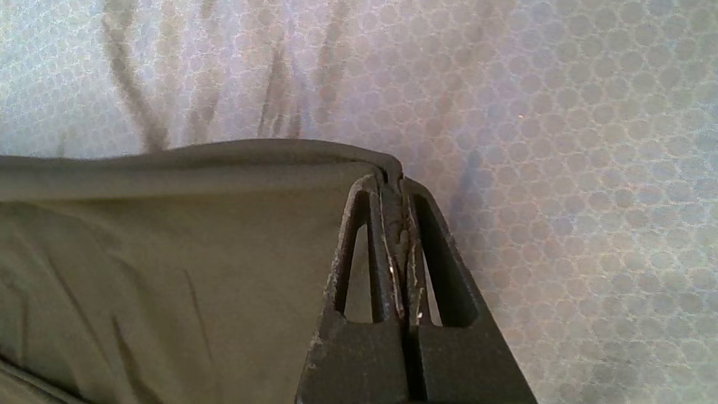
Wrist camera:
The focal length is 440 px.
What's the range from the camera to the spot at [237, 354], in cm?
about 20.2 centimeters
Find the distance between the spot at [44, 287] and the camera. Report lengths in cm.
about 23.7 centimeters
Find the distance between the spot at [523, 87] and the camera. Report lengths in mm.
about 170 millimeters
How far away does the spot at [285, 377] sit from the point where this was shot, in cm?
about 19.3 centimeters
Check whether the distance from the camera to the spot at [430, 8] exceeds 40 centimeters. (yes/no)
no
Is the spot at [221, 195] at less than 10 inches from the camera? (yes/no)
yes
